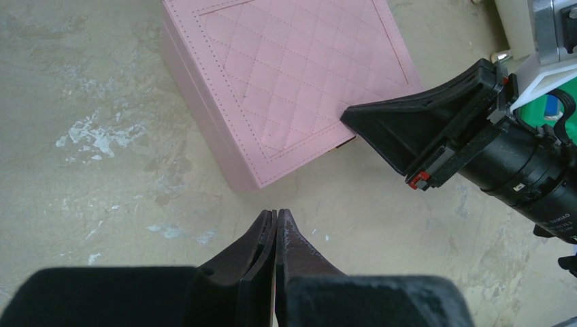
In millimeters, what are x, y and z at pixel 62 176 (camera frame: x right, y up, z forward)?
(-219, -10, 276)

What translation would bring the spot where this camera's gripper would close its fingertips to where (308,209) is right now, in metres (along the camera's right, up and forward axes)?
(0.028, -0.031, 0.231)

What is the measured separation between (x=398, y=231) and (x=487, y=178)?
235mm

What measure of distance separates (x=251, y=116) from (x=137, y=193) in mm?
153

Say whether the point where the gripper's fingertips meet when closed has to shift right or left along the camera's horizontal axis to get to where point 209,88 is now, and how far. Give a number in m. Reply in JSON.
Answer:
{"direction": "left", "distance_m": 0.060}

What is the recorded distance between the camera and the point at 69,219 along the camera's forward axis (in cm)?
27.6

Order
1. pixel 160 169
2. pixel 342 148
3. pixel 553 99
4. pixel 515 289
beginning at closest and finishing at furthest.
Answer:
pixel 160 169 < pixel 342 148 < pixel 515 289 < pixel 553 99

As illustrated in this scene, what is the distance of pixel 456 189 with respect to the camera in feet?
1.636

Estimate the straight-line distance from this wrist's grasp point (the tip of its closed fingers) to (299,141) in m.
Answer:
0.126

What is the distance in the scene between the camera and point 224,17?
0.805 feet

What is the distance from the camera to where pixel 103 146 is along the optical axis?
0.292 metres

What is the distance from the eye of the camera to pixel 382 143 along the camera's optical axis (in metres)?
0.270

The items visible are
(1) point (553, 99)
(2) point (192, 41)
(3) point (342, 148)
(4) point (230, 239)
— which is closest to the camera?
(2) point (192, 41)

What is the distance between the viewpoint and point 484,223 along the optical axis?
0.523 meters

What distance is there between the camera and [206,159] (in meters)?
0.332

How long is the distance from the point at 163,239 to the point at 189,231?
0.027 meters

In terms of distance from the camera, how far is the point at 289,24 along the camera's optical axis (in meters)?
0.271

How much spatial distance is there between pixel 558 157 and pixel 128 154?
37.2 centimetres

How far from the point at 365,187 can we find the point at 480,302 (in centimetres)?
31.3

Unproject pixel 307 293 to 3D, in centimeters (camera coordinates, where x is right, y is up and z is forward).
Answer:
(0.2, -1.3, 3.1)

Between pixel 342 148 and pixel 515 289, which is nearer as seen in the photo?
pixel 342 148

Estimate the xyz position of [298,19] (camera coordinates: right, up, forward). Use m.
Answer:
(0.005, 0.139, 0.275)

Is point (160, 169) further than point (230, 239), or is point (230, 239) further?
point (230, 239)

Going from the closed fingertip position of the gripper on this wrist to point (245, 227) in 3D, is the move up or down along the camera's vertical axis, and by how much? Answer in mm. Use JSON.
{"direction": "down", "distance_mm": 47}

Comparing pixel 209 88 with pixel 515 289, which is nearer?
pixel 209 88

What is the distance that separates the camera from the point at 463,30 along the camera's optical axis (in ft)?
1.779

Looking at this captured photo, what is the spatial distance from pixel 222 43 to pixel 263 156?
0.100m
